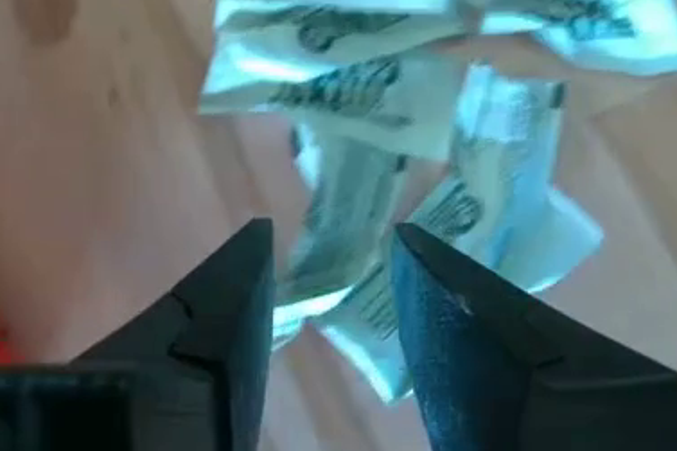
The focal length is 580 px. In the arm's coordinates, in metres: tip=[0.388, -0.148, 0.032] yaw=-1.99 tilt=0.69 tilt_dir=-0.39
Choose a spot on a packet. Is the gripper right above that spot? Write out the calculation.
Packet: at (342, 212)
Spot straight below the gripper: (337, 267)
Error right in the image ~ 0.002 m
Error up in the image ~ 0.014 m
Image right, in the arm's axes = (cos(yaw), sin(yaw)) = (cos(-1.99), sin(-1.99)) = (-0.407, -0.913)
Image up, in the arm's axes = (-sin(yaw), cos(yaw)) = (0.913, -0.407)
Move = error right * image right + error up * image up = 0.002 * (-0.407, -0.913) + 0.014 * (0.913, -0.407) = (0.012, -0.008) m
Goal = tip + move = (0.388, -0.148) + (0.012, -0.008) = (0.400, -0.156) m
Distance to move = sqrt(0.012**2 + (-0.008)**2) = 0.014 m
Lined up (within 0.02 m)? 0.014 < 0.02, so yes
